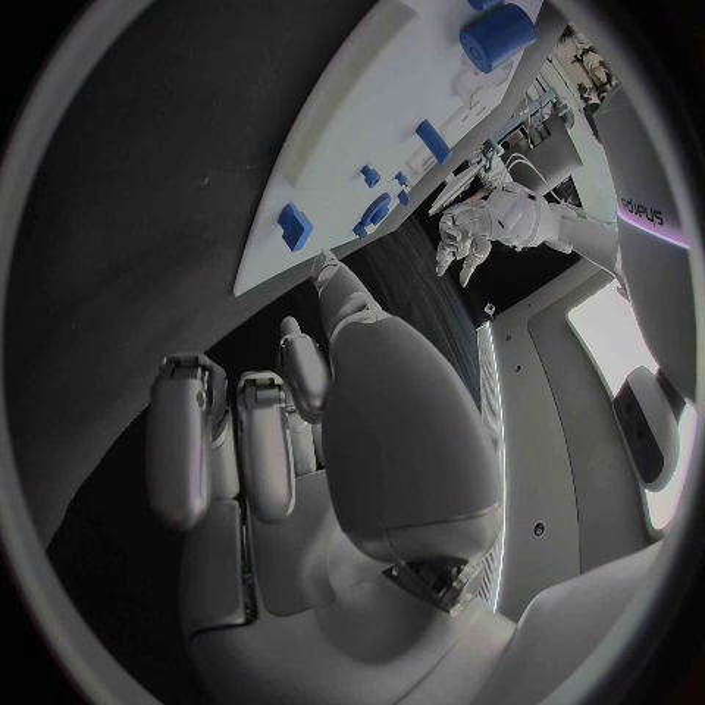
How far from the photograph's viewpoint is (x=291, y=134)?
8.7cm

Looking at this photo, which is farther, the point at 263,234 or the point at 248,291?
the point at 248,291

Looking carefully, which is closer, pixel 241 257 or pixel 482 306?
pixel 241 257

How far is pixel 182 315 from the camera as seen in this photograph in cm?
13.7

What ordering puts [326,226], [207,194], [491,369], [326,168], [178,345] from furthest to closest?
[491,369], [326,226], [178,345], [326,168], [207,194]

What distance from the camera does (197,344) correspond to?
0.195 m

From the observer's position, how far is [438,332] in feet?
4.760

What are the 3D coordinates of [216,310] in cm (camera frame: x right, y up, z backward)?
(-13.9, 3.5, -18.4)

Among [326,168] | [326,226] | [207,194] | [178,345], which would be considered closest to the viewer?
[207,194]

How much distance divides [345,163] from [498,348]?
2.819m

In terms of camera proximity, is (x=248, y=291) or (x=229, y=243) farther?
(x=248, y=291)

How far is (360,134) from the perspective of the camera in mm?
104

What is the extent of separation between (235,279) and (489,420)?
2.038 m

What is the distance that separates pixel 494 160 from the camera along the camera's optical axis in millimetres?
942

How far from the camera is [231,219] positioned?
0.365ft

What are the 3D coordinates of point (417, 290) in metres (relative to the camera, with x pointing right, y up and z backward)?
(0.549, 0.378, -1.444)

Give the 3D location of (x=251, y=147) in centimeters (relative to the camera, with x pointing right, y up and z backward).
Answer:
(-5.2, 8.9, -7.9)

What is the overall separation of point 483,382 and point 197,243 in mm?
2485

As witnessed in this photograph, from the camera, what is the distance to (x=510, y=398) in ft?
5.029

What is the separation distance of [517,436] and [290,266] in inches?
74.78

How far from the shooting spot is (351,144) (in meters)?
0.109

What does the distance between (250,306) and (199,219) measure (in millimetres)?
172

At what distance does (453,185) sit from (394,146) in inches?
59.92
